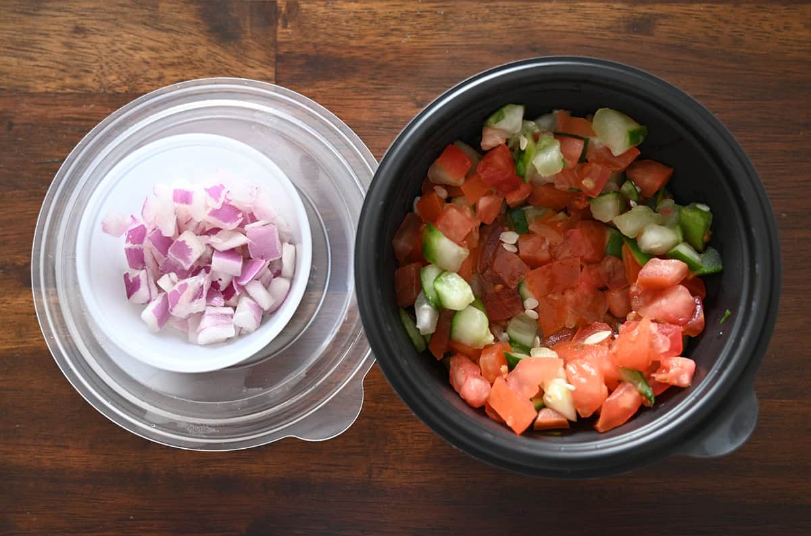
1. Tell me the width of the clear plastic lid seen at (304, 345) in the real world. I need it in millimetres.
roughly 133 mm
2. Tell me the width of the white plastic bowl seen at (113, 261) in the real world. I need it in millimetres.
roughly 81 mm
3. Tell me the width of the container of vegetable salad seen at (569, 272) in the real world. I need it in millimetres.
roughly 132 mm
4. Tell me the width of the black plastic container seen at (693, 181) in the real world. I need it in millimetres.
roughly 135 mm
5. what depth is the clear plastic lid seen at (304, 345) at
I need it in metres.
Approximately 0.362 m.
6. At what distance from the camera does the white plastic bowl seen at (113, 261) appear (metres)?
Approximately 0.349 m.
